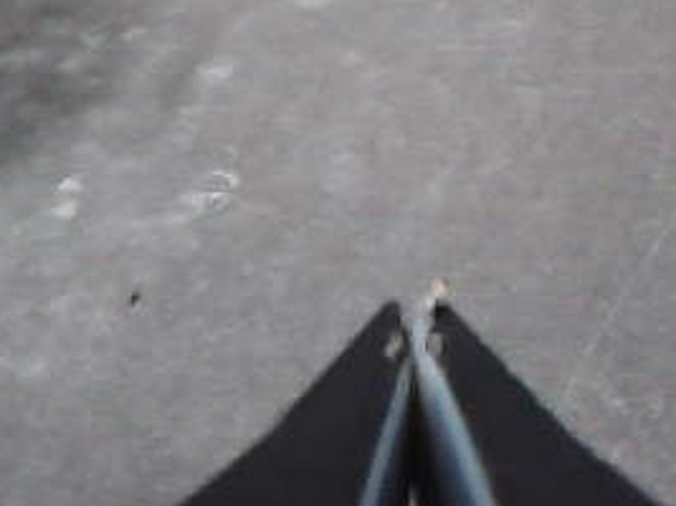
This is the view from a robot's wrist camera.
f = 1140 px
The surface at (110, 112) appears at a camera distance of 42 cm.
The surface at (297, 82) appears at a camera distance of 42 cm.
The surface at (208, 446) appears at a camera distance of 29 cm.
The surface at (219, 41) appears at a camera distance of 45 cm.
